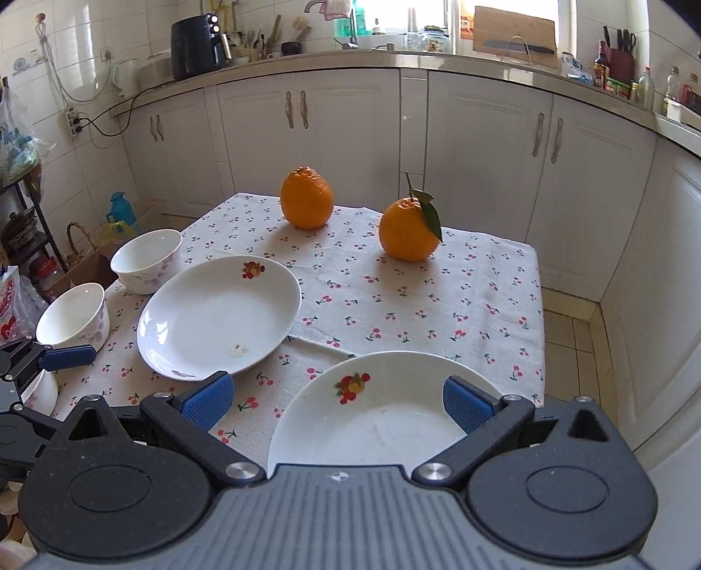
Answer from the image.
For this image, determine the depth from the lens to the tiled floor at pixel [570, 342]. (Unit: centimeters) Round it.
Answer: Maybe 97 cm.
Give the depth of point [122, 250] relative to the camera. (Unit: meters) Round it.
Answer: The depth is 0.39 m.
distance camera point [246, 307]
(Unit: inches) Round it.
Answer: Approximately 14 in.
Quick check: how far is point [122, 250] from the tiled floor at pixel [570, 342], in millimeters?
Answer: They're about 1304 mm apart.
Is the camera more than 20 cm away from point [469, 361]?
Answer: Yes
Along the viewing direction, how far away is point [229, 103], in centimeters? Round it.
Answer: That's 109 cm.
